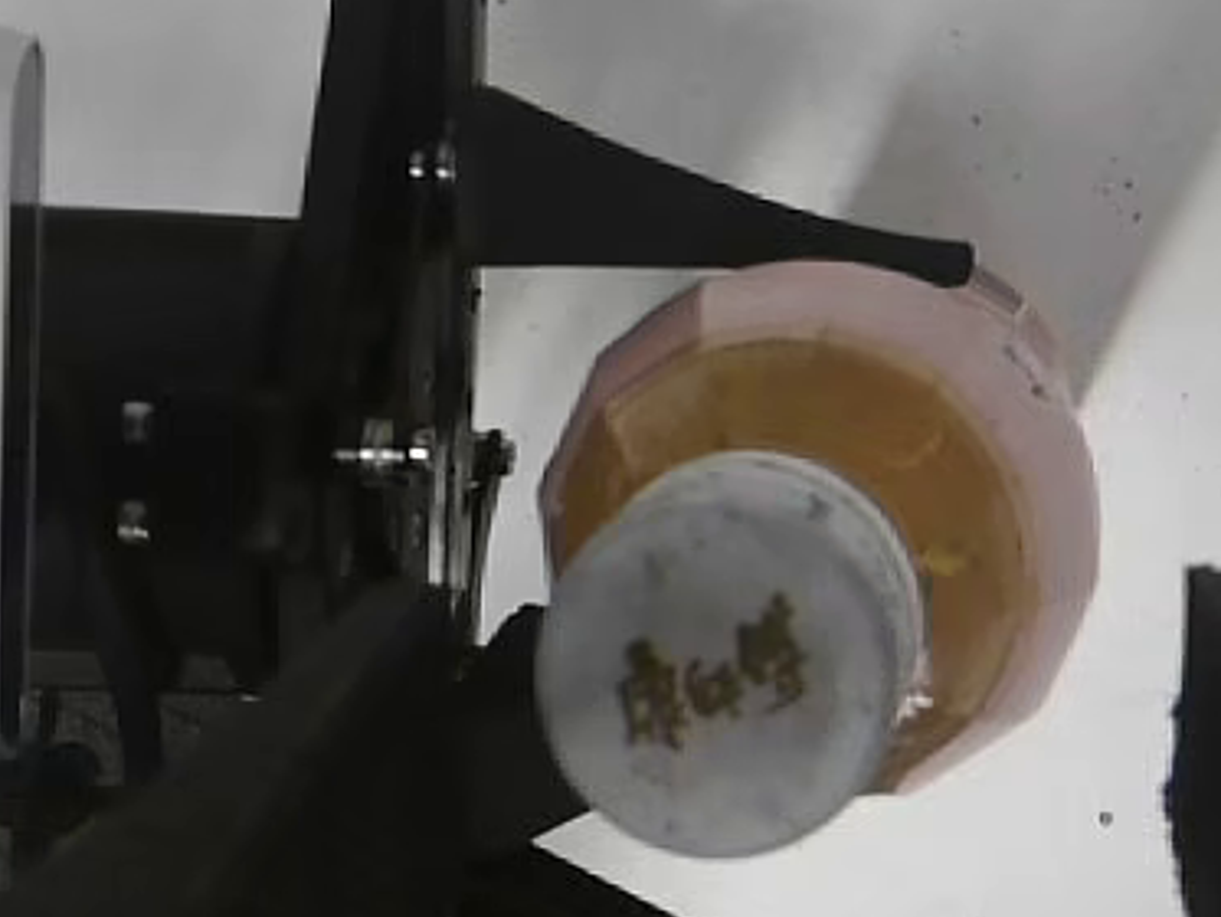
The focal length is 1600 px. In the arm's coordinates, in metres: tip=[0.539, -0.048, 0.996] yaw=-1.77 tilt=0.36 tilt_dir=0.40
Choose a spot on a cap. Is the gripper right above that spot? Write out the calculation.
Cap: pixel (734, 653)
Spot straight below the gripper: (820, 694)
Error right in the image ~ -0.006 m
Error up in the image ~ 0.003 m
Image right, in the arm's axes = (cos(yaw), sin(yaw)) = (cos(-1.77), sin(-1.77)) = (-0.198, -0.980)
Image up, in the arm's axes = (-sin(yaw), cos(yaw)) = (0.980, -0.198)
Move = error right * image right + error up * image up = -0.006 * (-0.198, -0.980) + 0.003 * (0.980, -0.198) = (0.004, 0.005) m
New position = tip + move = (0.539, -0.048) + (0.004, 0.005) = (0.543, -0.043) m
Distance to move = sqrt(0.004**2 + 0.005**2) = 0.006 m
Lined up (within 0.02 m)? 0.006 < 0.02, so yes
